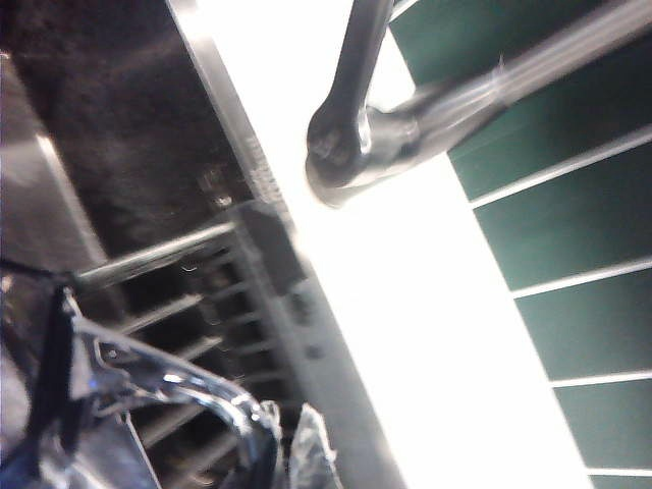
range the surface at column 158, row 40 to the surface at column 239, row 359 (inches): 8.2
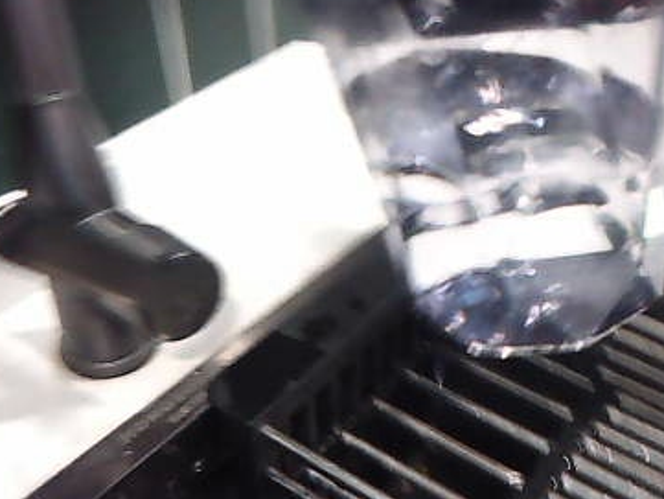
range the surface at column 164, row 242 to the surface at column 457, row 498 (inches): 8.3
